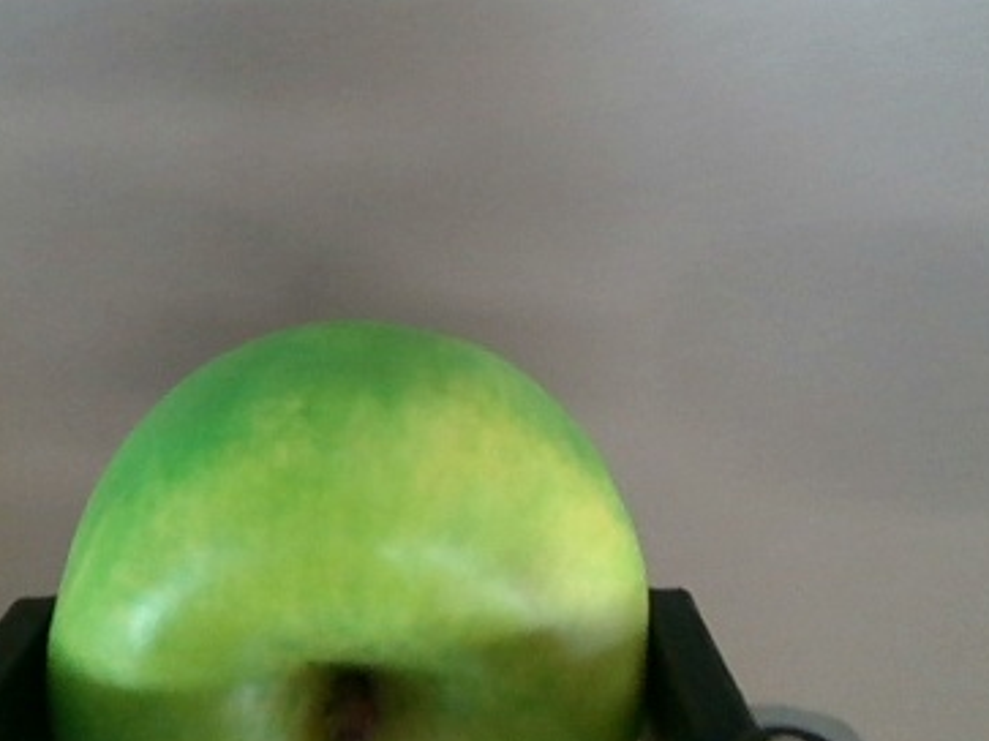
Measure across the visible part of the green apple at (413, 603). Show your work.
True size ~ 7.3 cm
Endpoints: (58, 603), (644, 603)
Apparent size = 644 - 58 = 586 px
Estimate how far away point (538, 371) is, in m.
0.303
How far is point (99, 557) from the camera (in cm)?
12.7
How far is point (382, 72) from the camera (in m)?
0.288
